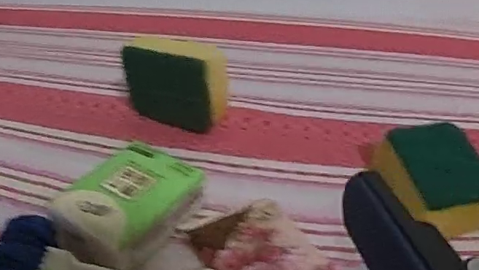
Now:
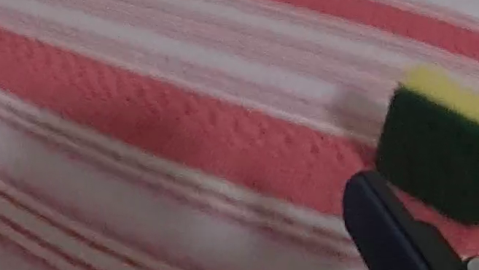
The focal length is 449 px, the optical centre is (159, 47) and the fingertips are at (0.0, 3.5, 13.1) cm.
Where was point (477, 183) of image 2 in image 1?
[192, 102]
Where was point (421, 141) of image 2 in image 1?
[150, 81]
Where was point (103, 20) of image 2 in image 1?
out of view
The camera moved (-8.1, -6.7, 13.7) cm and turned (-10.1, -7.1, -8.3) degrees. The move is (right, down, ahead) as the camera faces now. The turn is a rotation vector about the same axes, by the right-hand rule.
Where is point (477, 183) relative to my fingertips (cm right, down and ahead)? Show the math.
In image 1: (192, 102)
Lens distortion: too large to triangulate
Depth by eye ≈ 14.8 cm
Right of the camera ≈ 13.5 cm
Down from the camera ≈ 5.8 cm
Offset = (right, down, depth) − fingertips = (13.5, 5.8, 14.8) − (0.0, 3.5, 13.1) = (13.5, 2.3, 1.7) cm
Is that point where the fingertips would close? no
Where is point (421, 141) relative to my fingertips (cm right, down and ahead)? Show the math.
In image 1: (150, 81)
Lens distortion: too large to triangulate
Depth by eye ≈ 16.5 cm
Right of the camera ≈ 11.2 cm
Down from the camera ≈ 4.0 cm
Offset = (right, down, depth) − fingertips = (11.2, 4.0, 16.5) − (0.0, 3.5, 13.1) = (11.2, 0.5, 3.4) cm
Is that point where the fingertips would close? no
